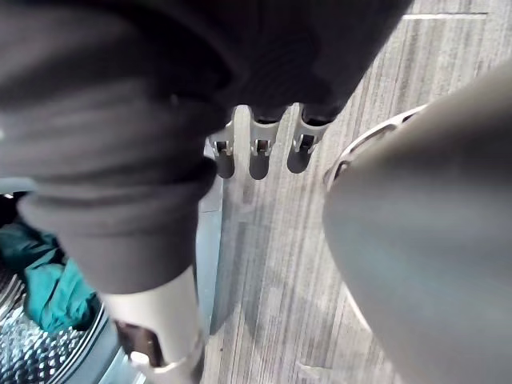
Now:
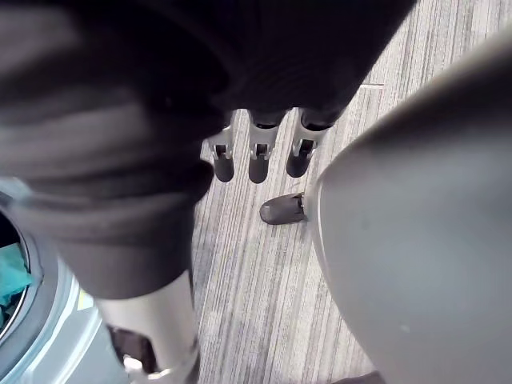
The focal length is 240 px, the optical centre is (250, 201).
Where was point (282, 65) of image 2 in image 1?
on the gripper
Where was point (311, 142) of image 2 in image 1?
on the gripper
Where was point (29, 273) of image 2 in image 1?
hidden
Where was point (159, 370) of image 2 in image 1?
on the gripper
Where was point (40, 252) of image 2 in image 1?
hidden
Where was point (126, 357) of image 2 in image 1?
on the gripper
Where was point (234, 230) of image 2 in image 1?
[292, 206]
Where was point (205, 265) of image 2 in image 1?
[262, 242]
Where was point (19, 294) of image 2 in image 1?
hidden
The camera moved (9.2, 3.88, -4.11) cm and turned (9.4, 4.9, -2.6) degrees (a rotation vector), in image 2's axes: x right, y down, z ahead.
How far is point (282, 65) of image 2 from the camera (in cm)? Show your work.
In image 1: it moves with the camera, so can't triangulate
Estimated depth ≈ 6.5 cm
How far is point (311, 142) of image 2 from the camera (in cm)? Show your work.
In image 1: it moves with the camera, so can't triangulate
Estimated depth ≈ 15.6 cm
